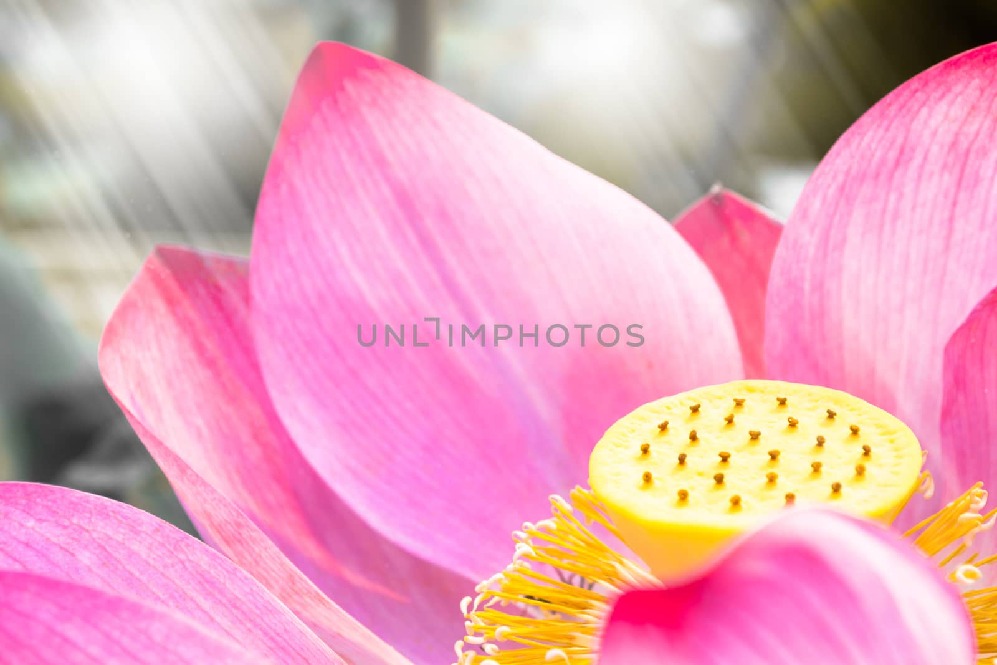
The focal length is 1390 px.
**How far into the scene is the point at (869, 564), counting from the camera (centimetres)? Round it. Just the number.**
11

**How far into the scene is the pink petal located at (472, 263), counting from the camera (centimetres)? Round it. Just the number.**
18

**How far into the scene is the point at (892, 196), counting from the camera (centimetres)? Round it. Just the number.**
17

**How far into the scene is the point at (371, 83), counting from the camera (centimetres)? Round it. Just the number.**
18

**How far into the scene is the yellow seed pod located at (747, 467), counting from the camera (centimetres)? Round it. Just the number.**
14

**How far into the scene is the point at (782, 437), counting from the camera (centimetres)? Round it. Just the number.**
15

